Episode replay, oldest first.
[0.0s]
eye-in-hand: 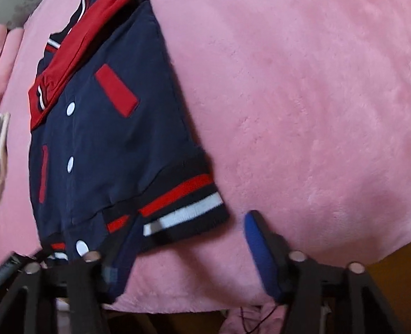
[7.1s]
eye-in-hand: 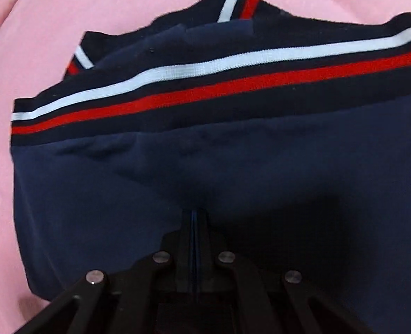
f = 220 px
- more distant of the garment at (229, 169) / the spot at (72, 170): the spot at (72, 170)
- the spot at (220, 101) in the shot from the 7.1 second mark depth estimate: 108 mm
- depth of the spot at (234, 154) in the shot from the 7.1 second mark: 110 mm
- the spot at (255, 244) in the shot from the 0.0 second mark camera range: 95 mm
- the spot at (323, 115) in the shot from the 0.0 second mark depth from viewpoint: 97 mm
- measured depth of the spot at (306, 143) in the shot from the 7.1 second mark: 98 mm
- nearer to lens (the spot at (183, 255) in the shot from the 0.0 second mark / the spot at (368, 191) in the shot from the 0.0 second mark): the spot at (368, 191) in the shot from the 0.0 second mark
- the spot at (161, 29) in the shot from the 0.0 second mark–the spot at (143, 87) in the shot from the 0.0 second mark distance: 61 mm
